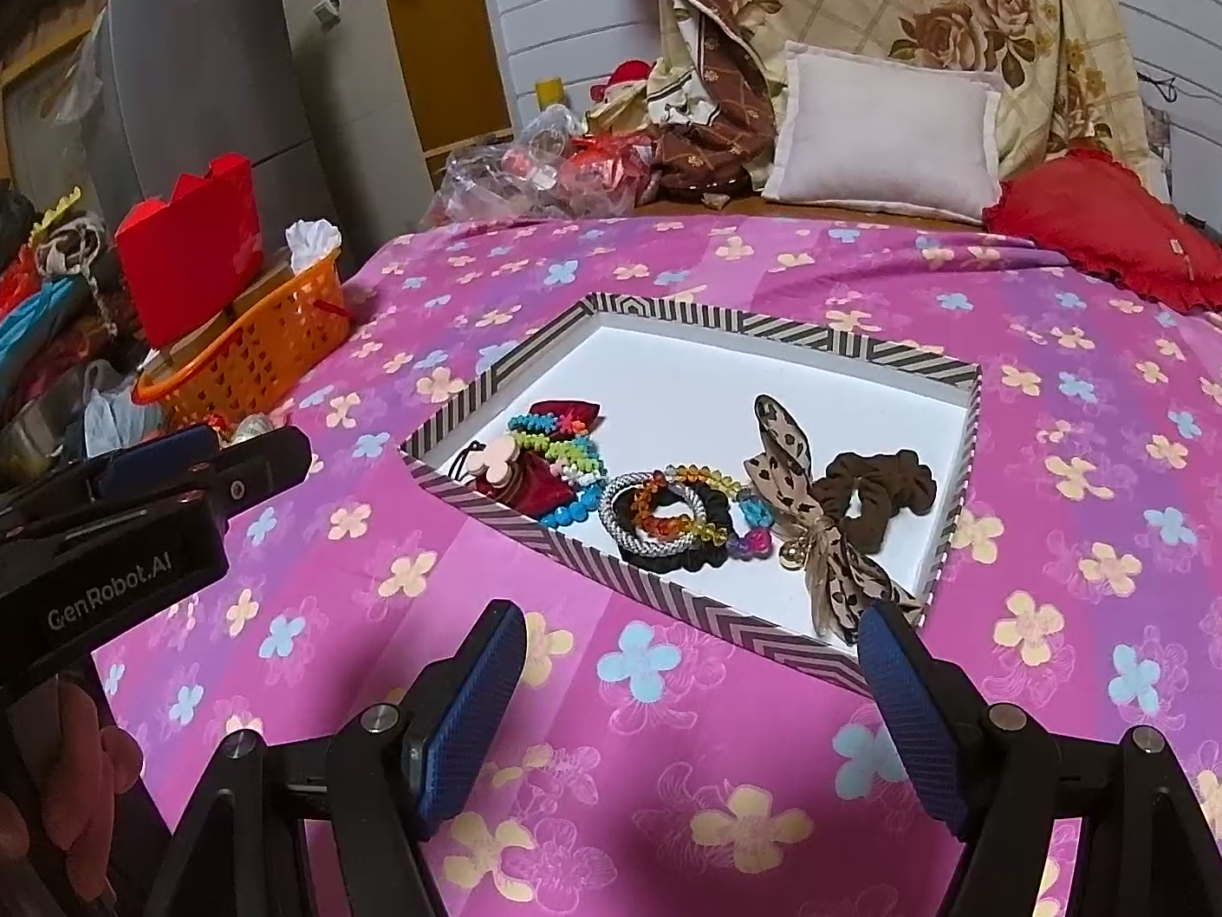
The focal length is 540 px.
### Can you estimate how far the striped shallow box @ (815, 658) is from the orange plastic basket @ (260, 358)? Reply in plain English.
About 64.0 centimetres.

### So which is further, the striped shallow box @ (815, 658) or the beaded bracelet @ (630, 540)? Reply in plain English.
That's the beaded bracelet.

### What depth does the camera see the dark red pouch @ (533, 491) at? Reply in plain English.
Its depth is about 30.4 centimetres.

